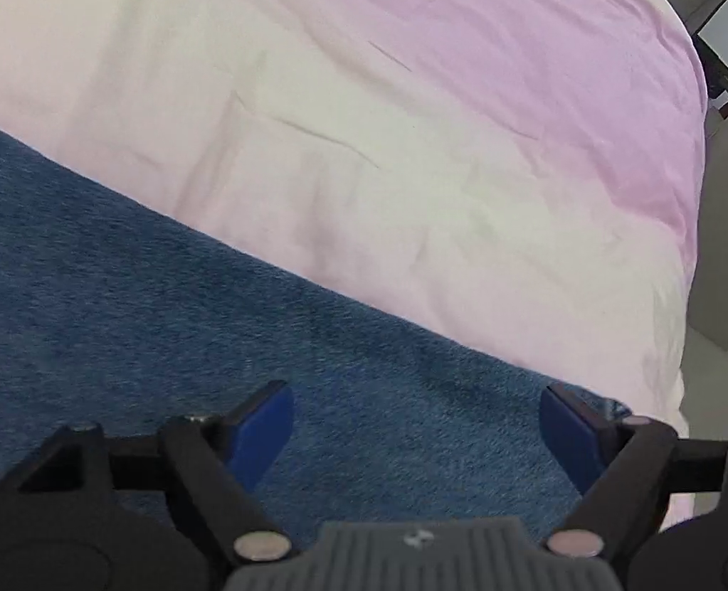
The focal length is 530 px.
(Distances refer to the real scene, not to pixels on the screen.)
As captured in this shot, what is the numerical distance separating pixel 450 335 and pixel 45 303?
0.187 metres

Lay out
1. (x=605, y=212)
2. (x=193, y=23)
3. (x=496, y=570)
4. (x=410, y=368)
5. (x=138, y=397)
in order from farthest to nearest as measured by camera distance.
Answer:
(x=605, y=212), (x=193, y=23), (x=410, y=368), (x=138, y=397), (x=496, y=570)

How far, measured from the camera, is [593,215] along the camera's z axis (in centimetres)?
42.2

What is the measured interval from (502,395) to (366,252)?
101 mm

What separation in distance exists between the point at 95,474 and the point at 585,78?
51.5cm

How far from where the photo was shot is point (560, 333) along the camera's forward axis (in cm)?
29.3

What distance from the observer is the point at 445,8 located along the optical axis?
0.411 meters

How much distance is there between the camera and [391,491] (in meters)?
0.197

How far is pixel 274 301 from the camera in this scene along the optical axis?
8.56 inches

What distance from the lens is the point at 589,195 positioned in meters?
0.430

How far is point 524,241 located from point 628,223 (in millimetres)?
172

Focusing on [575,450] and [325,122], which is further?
[325,122]

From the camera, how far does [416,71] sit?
1.255 feet

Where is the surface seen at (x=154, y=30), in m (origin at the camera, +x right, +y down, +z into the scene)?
(-0.129, -0.152, 0.265)

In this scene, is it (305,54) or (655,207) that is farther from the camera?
(655,207)

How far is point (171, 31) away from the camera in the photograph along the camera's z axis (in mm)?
272

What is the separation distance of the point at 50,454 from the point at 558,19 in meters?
0.556

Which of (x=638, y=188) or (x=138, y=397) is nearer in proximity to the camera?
(x=138, y=397)

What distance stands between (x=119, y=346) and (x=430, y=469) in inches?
5.18

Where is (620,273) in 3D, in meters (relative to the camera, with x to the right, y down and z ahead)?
(0.188, -0.015, 0.354)

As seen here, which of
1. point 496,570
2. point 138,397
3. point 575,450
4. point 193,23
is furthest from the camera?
point 193,23

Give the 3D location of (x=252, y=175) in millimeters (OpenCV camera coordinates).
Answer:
(-59, -61, 265)

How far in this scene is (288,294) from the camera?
22.0 centimetres
